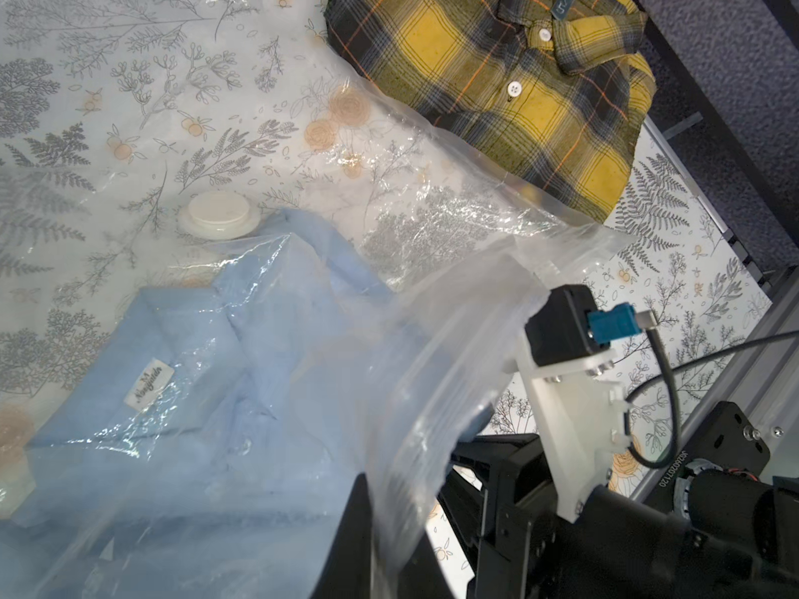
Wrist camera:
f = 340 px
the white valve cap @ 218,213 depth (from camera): 10.7 inches.
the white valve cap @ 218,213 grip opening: 1.6 inches.
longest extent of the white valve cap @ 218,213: 2.5 inches.
